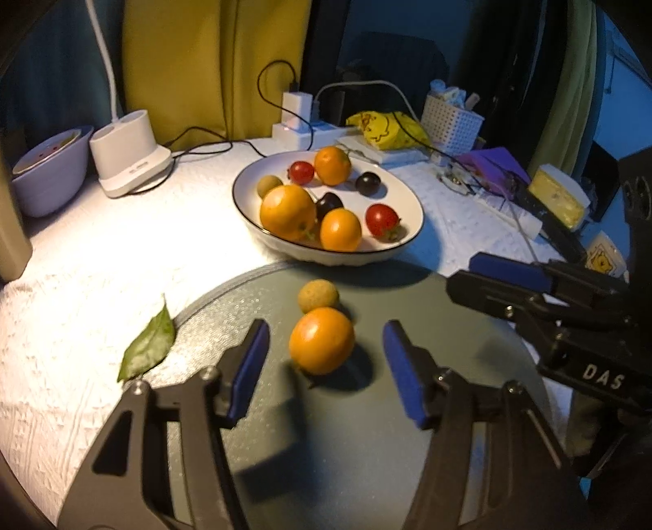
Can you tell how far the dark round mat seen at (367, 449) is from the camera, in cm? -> It's about 10.6 cm away.
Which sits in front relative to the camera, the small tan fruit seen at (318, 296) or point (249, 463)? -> Point (249, 463) is nearer the lens.
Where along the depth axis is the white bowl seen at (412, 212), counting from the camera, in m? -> 0.226 m, roughly.
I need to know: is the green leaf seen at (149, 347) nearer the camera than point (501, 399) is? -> nope
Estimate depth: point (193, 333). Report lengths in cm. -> Point (193, 333) sits about 13.6 cm away.
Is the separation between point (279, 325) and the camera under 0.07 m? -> nope
